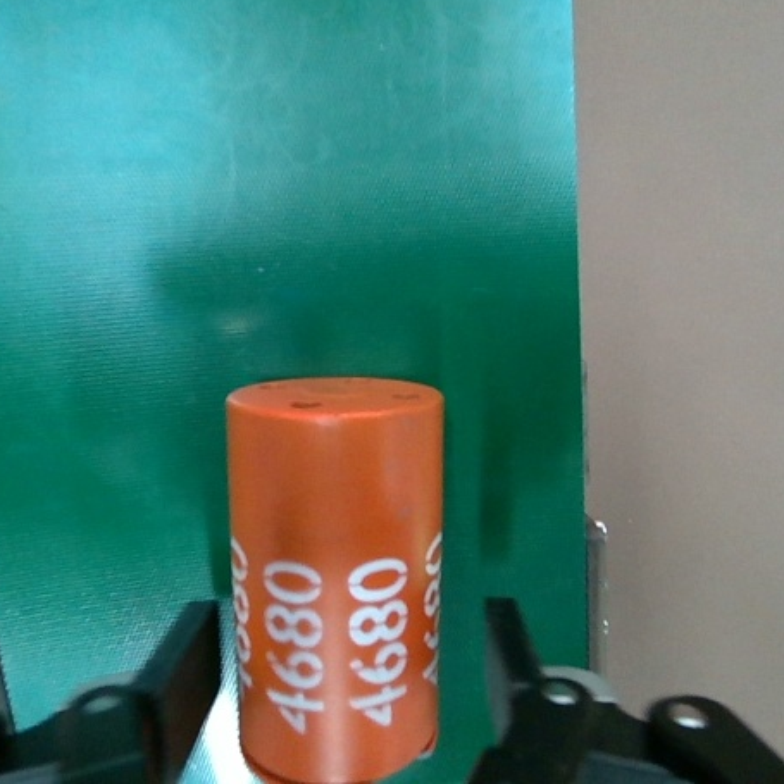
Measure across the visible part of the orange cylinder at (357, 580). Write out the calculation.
Actual span ~ 4.1 cm
Endpoints: (233, 580), (440, 580)
Span in the image = 440 - 233 = 207 px
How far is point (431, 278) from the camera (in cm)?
15.5
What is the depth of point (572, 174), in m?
0.154
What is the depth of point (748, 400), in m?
0.251
